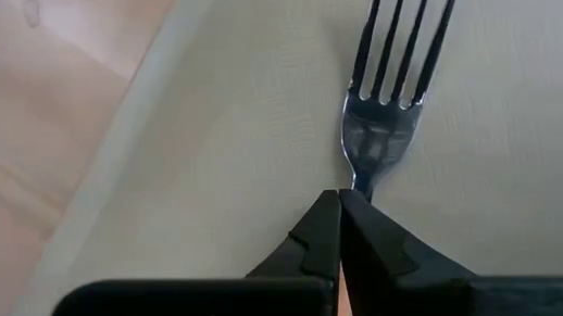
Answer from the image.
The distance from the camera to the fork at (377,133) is 103 mm.
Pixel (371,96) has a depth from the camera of 104 mm.
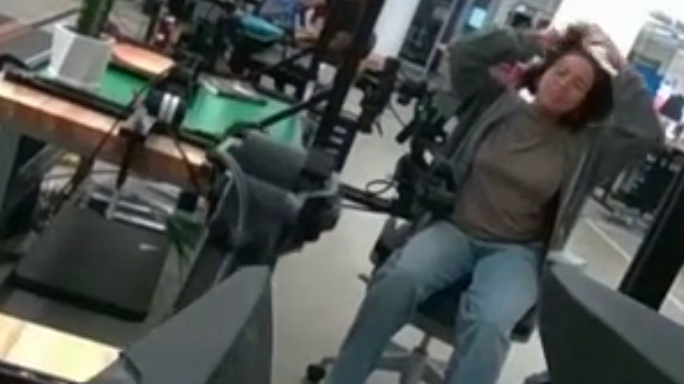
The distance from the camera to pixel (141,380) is 72 mm.
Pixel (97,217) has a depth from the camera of 2709 mm.
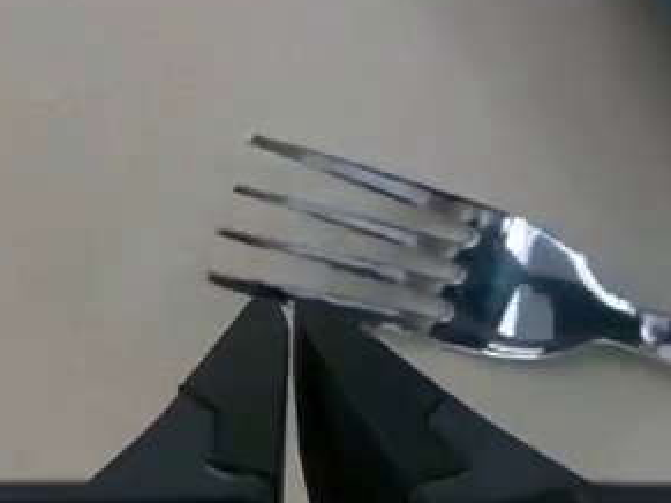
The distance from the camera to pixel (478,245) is 110 mm.
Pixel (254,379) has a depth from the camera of 79 mm.
